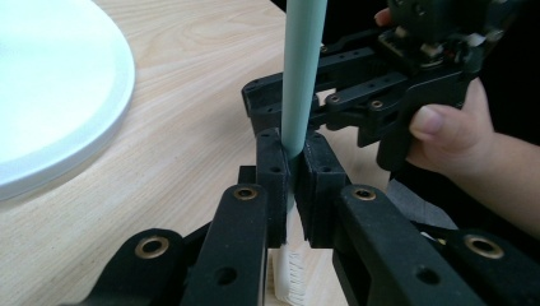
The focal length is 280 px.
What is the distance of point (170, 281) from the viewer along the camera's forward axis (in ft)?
0.175

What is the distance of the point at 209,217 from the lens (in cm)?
17.4

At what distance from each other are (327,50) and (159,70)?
136 mm

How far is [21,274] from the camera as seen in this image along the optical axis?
0.384 feet

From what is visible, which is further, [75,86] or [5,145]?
[75,86]

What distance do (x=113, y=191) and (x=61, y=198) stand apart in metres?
0.024

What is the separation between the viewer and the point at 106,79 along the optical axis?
0.601 feet

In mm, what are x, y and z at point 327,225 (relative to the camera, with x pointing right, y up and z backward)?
(16, -20, -76)

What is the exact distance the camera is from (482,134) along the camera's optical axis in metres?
0.186

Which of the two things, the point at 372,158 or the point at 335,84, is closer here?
the point at 335,84

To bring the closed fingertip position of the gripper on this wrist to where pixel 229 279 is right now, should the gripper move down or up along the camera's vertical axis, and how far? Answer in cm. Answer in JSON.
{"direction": "down", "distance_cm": 2.2}

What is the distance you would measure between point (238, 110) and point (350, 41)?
109 millimetres

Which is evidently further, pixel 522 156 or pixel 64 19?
pixel 522 156

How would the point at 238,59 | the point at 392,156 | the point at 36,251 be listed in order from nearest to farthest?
1. the point at 36,251
2. the point at 392,156
3. the point at 238,59

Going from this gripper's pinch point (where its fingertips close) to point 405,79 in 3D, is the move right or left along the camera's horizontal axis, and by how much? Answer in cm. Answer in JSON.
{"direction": "right", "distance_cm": 6.7}

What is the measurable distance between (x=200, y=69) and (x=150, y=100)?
0.067 m

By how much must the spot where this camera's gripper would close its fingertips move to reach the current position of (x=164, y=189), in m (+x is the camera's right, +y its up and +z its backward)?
(-0.075, -0.020, -0.059)

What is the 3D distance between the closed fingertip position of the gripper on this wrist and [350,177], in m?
0.175

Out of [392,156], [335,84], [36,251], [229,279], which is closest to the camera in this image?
[229,279]

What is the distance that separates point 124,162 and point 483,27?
205 millimetres

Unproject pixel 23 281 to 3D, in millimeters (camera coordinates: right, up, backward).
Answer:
(-104, -54, -116)

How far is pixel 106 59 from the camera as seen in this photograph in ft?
0.631

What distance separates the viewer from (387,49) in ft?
0.563

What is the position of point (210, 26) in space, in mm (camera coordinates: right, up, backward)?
(-66, 141, -307)

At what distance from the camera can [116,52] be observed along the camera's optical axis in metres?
0.200

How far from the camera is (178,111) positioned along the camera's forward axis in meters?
0.213

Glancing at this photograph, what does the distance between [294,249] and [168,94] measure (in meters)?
0.151
